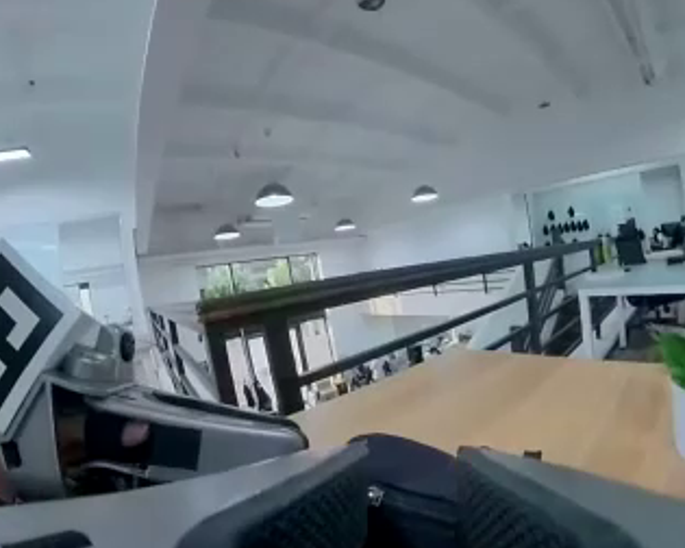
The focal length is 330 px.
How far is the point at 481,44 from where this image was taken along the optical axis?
336.8 centimetres

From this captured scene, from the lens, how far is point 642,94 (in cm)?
350.1

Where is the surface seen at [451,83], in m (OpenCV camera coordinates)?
(1.496, -2.828, 4.281)

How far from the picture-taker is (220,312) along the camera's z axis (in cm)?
70.2

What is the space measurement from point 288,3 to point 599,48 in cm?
386.9

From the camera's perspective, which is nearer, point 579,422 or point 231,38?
point 579,422

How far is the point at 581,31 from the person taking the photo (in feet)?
9.179

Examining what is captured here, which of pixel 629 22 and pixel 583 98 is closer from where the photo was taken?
pixel 629 22

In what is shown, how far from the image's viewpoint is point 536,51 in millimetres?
3356

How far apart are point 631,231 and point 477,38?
2860 mm

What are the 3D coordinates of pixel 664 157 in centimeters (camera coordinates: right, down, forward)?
(482.8, -191.7, 344.3)

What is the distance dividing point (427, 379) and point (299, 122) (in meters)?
5.084

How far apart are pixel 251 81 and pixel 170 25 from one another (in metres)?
3.101

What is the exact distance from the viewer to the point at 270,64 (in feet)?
11.850

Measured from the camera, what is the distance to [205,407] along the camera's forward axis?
200 mm

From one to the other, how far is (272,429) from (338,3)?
12.410ft

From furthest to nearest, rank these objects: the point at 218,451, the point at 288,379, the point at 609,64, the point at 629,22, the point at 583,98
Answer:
1. the point at 583,98
2. the point at 609,64
3. the point at 629,22
4. the point at 288,379
5. the point at 218,451

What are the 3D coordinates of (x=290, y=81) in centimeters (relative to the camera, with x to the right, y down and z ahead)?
(-73.7, -247.3, 398.7)

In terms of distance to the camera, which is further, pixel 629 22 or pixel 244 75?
pixel 244 75

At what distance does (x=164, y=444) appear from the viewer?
0.451ft

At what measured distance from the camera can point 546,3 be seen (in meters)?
2.494

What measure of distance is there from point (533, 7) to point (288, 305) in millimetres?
4075

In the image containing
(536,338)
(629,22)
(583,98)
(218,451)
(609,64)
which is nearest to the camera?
(218,451)
